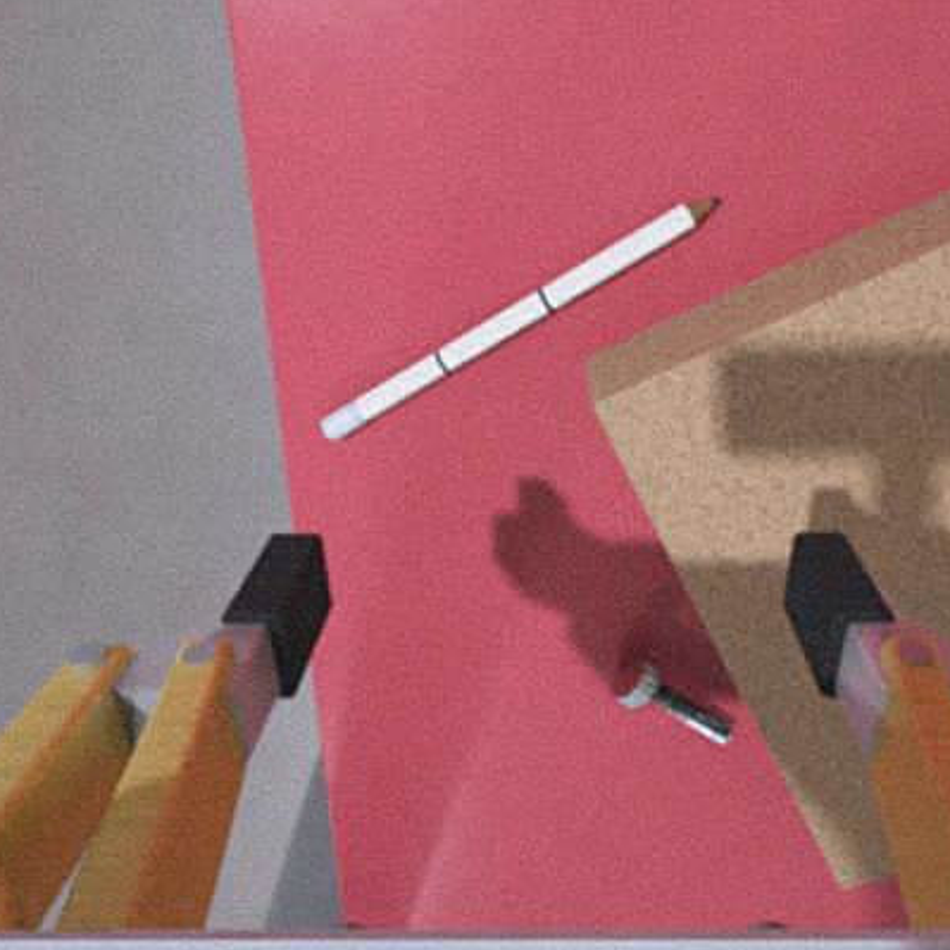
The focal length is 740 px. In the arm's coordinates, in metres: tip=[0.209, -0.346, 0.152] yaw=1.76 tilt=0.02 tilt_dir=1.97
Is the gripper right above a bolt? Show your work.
Bolt: at (644, 684)
Spot straight below the gripper: (550, 358)
Offset right in the picture ≈ 0.032 m
Offset up in the picture ≈ -0.115 m
Picture right, in the arm's axes = (cos(yaw), sin(yaw)) = (cos(1.76), sin(1.76)) = (-0.188, 0.982)
Picture up, in the arm's axes = (-sin(yaw), cos(yaw)) = (-0.982, -0.188)
Move = offset right · picture right + offset up · picture up = 0.032 · (-0.188, 0.982) + (-0.115) · (-0.982, -0.188) = (0.107, 0.053) m
New position = tip + move = (0.209, -0.346) + (0.107, 0.053) = (0.316, -0.293) m
Distance to move = √(0.107² + 0.053²) = 0.119 m
Lined up (within 0.02 m)? 0.119 ≥ 0.02, so no
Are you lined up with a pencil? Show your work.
Pencil: at (517, 317)
Spot straight below the gripper: (550, 358)
Offset right in the picture ≈ -0.009 m
Offset up in the picture ≈ 0.015 m
Picture right, in the arm's axes = (cos(yaw), sin(yaw)) = (cos(1.76), sin(1.76)) = (-0.188, 0.982)
Picture up, in the arm's axes = (-sin(yaw), cos(yaw)) = (-0.982, -0.188)
Move = offset right · picture right + offset up · picture up = -0.009 · (-0.188, 0.982) + 0.015 · (-0.982, -0.188) = (-0.013, -0.012) m
New position = tip + move = (0.209, -0.346) + (-0.013, -0.012) = (0.196, -0.358) m
Distance to move = √((-0.013)² + (-0.012)²) = 0.018 m
Lined up (within 0.02 m)? 0.018 < 0.02, so yes
